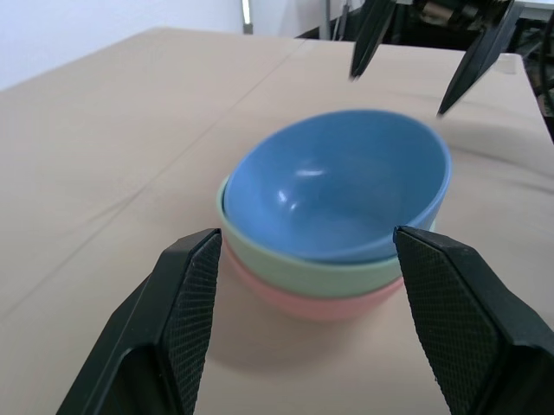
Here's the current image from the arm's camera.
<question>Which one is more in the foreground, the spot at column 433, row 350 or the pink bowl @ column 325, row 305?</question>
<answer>The spot at column 433, row 350 is closer to the camera.</answer>
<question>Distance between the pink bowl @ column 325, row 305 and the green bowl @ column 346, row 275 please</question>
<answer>About 3.1cm.</answer>
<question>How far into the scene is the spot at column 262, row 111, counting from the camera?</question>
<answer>Estimated at 48.7cm.</answer>
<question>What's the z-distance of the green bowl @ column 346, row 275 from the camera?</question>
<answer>The camera is 17.1cm from the green bowl @ column 346, row 275.</answer>
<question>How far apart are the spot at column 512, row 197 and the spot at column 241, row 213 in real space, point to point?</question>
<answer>Estimated: 26.7cm.</answer>
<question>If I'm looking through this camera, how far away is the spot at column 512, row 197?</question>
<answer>The camera is 32.3cm from the spot at column 512, row 197.</answer>
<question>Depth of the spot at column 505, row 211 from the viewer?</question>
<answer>It's roughly 30.8cm from the lens.</answer>
